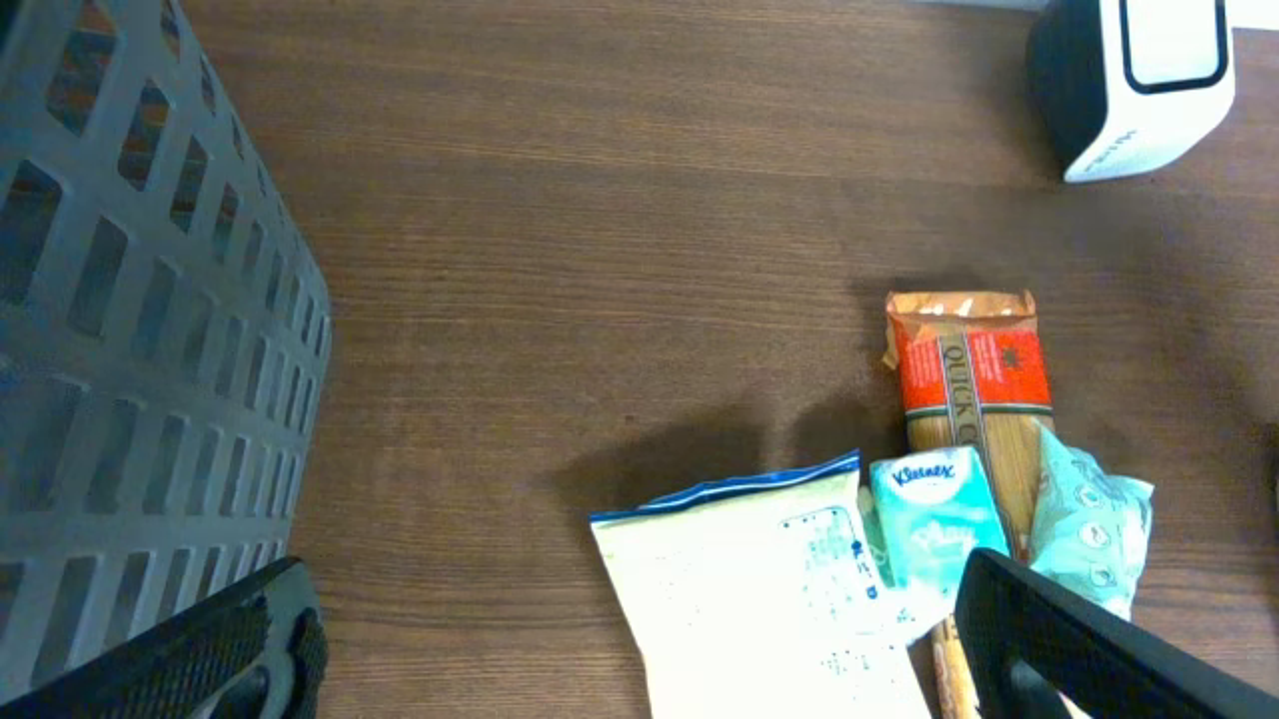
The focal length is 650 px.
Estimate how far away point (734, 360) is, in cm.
38.4
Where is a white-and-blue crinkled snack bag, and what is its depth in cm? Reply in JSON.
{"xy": [1090, 532], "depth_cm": 31.0}
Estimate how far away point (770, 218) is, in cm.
41.1
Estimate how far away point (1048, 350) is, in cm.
40.8
